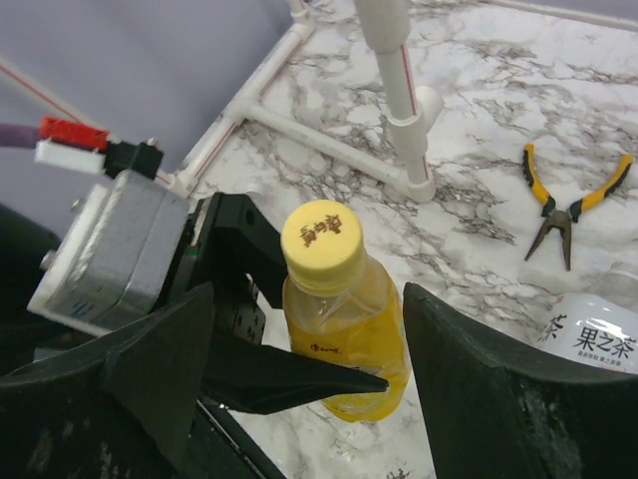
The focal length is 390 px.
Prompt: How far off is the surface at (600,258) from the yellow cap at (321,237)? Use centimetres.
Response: 41.3 cm.

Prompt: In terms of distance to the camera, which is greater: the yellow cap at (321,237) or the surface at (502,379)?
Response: The yellow cap at (321,237).

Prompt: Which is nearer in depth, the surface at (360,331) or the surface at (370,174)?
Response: The surface at (360,331).

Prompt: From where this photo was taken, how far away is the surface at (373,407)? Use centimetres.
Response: 25.8 cm.

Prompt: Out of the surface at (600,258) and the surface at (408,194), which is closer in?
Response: The surface at (600,258).

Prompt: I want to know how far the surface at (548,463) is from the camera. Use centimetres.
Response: 5.8 cm.

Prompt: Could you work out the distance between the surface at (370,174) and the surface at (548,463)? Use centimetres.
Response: 50.5 cm.

